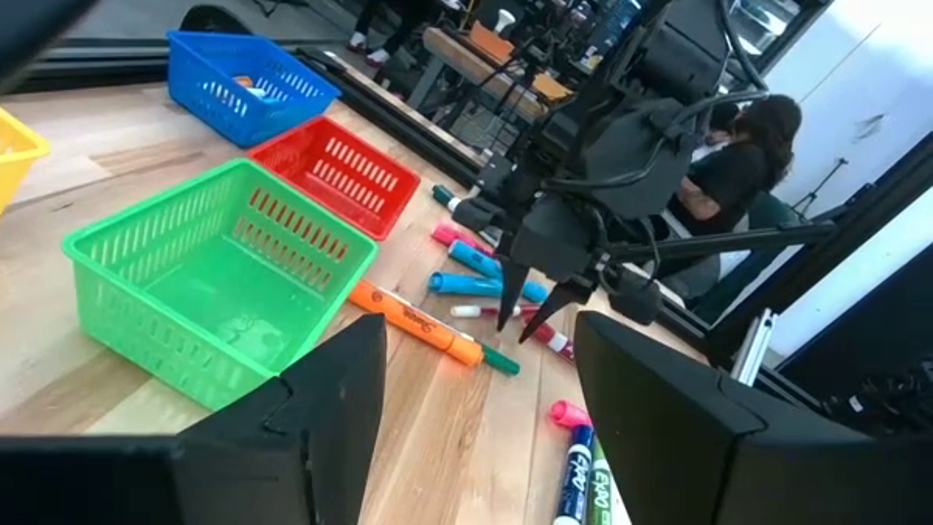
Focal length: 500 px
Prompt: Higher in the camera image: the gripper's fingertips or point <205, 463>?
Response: The gripper's fingertips.

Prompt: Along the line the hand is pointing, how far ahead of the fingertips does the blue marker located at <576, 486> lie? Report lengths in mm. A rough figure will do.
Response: 163 millimetres.

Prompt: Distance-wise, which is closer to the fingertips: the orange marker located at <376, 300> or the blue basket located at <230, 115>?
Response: The orange marker.

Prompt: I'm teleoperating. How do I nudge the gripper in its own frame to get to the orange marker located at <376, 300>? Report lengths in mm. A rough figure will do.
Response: Left by 58 millimetres / down by 109 millimetres / forward by 245 millimetres.

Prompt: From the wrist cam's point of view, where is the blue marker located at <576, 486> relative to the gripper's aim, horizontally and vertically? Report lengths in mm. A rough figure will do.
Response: Right by 80 millimetres / down by 206 millimetres.

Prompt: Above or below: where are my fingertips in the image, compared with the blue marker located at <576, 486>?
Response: Above.

